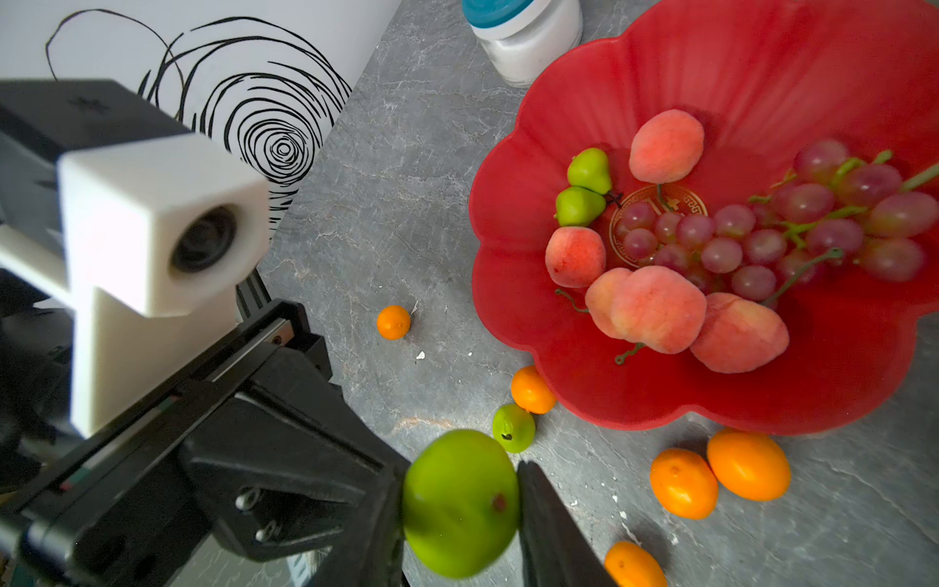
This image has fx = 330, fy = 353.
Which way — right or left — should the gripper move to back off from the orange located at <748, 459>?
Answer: Left
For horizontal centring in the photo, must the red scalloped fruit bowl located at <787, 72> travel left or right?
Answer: Left
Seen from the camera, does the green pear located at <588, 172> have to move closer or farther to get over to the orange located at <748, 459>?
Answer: Closer
